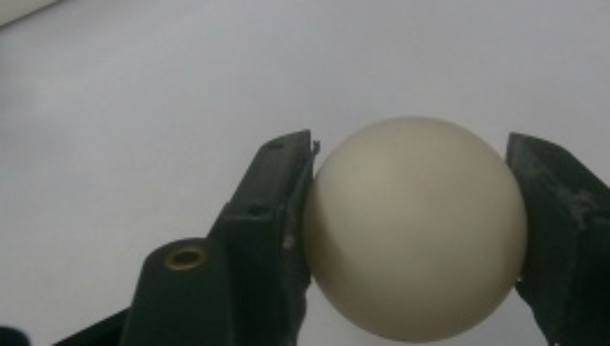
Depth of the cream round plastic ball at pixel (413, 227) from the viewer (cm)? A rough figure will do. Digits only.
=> 7
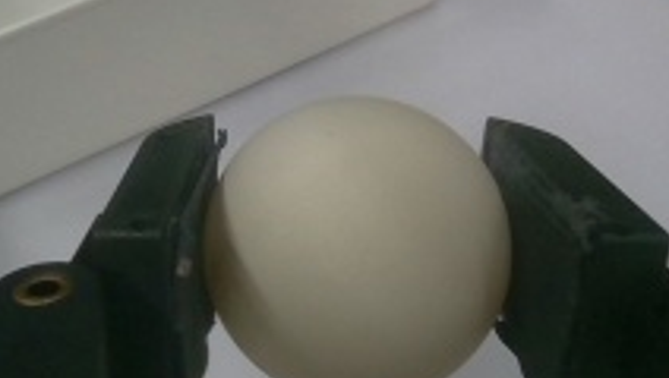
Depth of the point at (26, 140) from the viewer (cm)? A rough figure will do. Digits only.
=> 27
